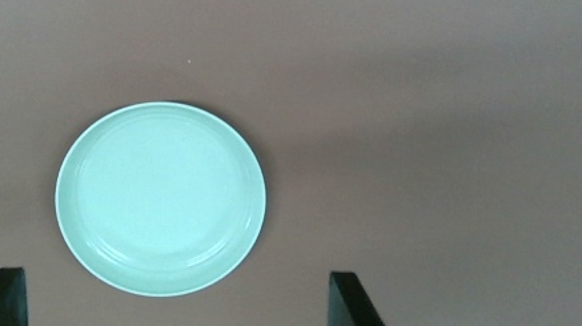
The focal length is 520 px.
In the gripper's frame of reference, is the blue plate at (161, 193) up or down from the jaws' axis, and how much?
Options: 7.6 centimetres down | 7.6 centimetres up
7.6 centimetres down
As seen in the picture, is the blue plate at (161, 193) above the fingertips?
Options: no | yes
yes
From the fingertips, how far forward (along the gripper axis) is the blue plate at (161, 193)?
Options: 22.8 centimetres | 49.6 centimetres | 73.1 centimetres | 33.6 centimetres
33.6 centimetres
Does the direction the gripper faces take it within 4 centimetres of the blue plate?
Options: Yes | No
No
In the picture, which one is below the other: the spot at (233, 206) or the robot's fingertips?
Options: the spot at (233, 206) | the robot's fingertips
the robot's fingertips
